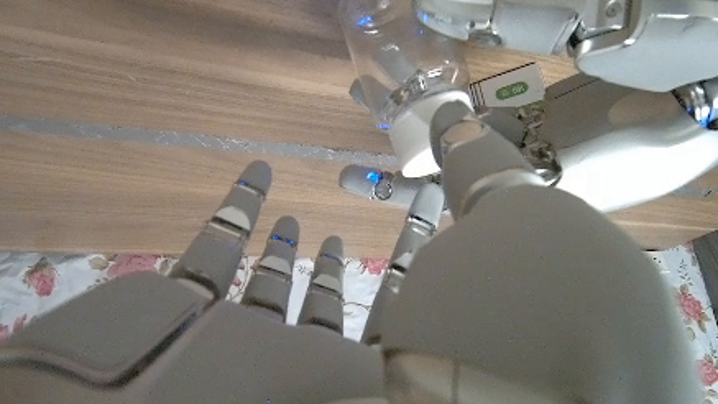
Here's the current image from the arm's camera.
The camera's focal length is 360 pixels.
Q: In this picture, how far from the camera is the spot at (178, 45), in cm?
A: Roughly 26.3 centimetres.
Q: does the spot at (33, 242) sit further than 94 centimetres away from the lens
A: No.
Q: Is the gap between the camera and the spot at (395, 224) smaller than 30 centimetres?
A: No.
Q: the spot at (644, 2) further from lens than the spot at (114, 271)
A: No.
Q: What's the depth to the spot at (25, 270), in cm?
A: Roughly 46.8 centimetres.
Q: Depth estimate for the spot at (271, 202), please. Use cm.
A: Roughly 44.5 centimetres.
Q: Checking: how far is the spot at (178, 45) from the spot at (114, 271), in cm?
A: Roughly 37.9 centimetres.
